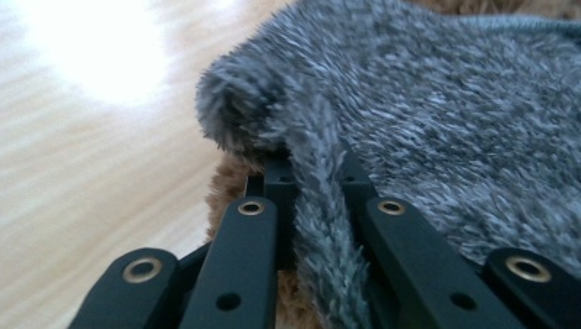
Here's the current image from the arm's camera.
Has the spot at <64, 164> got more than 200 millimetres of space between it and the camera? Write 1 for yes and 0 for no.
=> 1
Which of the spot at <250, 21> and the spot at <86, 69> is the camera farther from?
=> spot at <250, 21>
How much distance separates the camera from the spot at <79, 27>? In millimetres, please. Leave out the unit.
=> 347
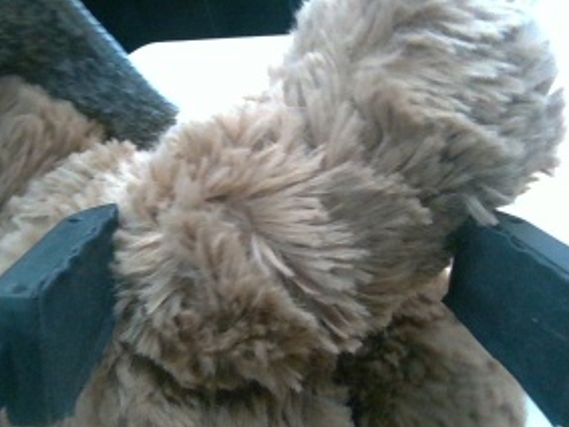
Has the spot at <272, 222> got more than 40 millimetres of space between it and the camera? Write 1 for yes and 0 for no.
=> 1
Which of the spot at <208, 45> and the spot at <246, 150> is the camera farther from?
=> spot at <208, 45>
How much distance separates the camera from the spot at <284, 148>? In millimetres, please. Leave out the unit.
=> 86
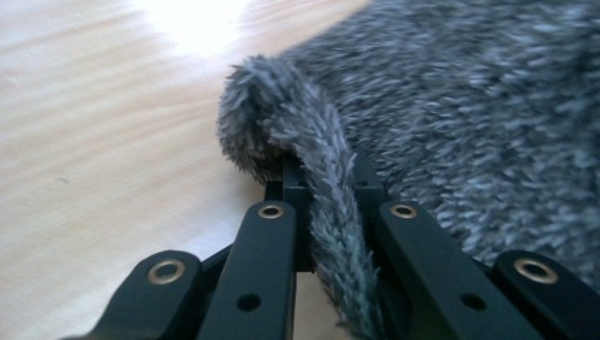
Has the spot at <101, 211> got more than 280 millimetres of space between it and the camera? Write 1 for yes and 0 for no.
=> 0
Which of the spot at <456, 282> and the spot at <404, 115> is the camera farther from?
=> spot at <404, 115>
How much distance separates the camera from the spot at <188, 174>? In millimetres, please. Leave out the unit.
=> 180
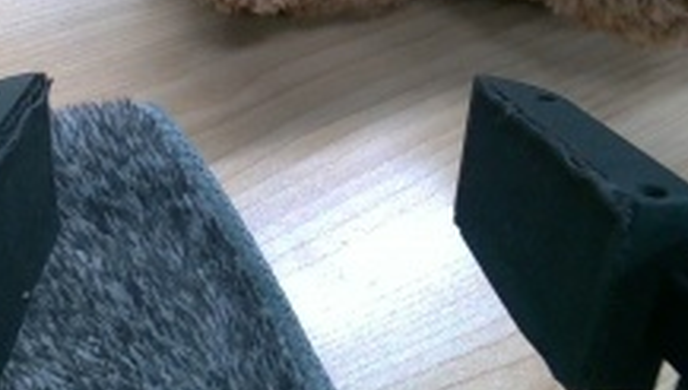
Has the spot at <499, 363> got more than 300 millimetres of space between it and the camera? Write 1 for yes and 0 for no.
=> 0
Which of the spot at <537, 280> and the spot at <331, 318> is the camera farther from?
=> spot at <331, 318>
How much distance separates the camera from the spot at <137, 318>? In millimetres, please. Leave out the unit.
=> 167
